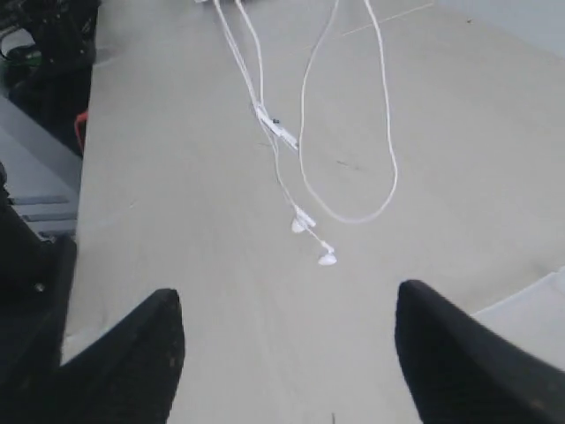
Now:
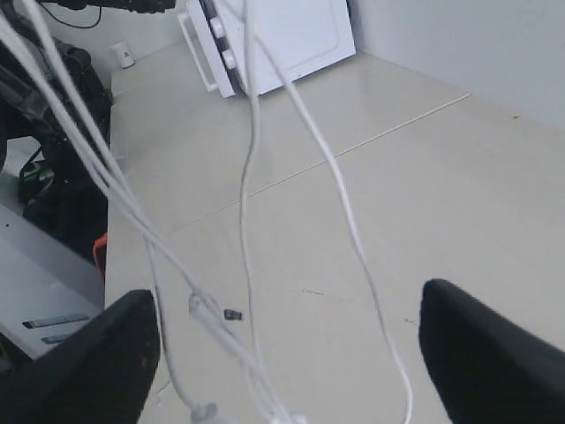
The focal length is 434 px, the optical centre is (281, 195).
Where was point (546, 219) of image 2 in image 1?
[469, 96]
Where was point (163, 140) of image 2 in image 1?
[148, 33]
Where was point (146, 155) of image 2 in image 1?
[130, 44]
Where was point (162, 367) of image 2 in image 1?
[133, 193]
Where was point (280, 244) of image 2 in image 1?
[244, 112]
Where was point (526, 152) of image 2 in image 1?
[469, 48]
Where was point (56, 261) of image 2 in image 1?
[41, 146]
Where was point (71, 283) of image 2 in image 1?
[55, 169]
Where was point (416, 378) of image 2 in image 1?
[336, 197]
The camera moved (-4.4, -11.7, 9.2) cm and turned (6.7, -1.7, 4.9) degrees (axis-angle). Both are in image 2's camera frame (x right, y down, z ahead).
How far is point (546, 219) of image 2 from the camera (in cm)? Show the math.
Match in image 1: (469, 96)
Lens distortion: small
Without the rotation = (469, 96) rotated by (-6.7, 1.7, -4.9) degrees = (473, 131)
Shift in y = 131 − 219 = -88 px
Pixels from centre = 131 − 195 = -64 px
Depth = (focal length × move down − pixels from centre × move ahead) / shift = (434 × (-11.7) − (-64) × 9.2) / (-88) = (-5077.8 − (-588.8)) / (-88) = -4489 / (-88) = 51.0 cm
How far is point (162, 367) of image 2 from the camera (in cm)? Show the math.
Match in image 1: (133, 193)
Lens distortion: small
Without the rotation = (133, 193) rotated by (-6.7, 1.7, -4.9) degrees = (149, 256)
Shift in y = 256 − 367 = -111 px
Pixels from centre = 256 − 195 = 61 px
Depth = (focal length × move down − pixels from centre × move ahead) / shift = (434 × (-11.7) − 61 × 9.2) / (-111) = (-5077.8 − 561.2) / (-111) = -5639 / (-111) = 50.8 cm
